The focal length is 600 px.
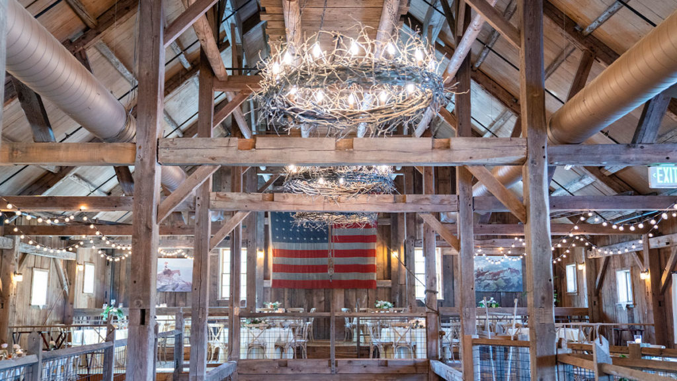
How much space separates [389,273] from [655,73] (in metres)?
13.9

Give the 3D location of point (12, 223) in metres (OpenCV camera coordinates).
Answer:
(-7.63, 0.78, 14.05)

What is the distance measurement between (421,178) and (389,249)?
2327mm

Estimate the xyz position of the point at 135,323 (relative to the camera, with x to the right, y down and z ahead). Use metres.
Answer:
(-2.01, 1.32, 5.94)

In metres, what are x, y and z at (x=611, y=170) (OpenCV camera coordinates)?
(5.54, -0.41, 12.15)

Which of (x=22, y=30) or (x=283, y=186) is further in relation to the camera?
(x=283, y=186)

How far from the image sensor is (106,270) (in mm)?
19250

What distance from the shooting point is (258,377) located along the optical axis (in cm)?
1120

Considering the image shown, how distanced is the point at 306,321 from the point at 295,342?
1.86 metres

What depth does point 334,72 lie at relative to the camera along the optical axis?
4922 mm

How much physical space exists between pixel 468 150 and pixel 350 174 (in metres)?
2.95

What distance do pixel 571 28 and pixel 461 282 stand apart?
423 cm

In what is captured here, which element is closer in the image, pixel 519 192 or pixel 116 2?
pixel 116 2

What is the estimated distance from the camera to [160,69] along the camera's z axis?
6.39m

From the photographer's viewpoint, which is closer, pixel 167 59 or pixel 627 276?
pixel 167 59

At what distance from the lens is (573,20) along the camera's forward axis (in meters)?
9.18

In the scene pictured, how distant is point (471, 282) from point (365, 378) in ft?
11.2

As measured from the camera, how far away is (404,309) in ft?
53.5

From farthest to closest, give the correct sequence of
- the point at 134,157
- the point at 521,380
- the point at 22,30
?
1. the point at 521,380
2. the point at 134,157
3. the point at 22,30

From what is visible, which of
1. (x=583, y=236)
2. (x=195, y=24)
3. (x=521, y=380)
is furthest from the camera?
(x=583, y=236)

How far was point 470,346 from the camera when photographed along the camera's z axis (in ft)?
24.1

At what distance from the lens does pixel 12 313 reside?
1358cm

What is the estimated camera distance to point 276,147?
634 cm
